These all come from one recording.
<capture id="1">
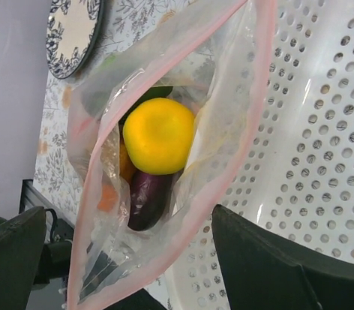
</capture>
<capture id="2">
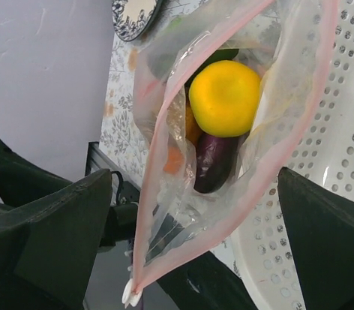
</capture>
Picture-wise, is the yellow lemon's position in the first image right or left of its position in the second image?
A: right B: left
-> B
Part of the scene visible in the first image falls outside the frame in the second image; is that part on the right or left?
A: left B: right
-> B
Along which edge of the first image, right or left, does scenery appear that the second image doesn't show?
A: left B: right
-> B
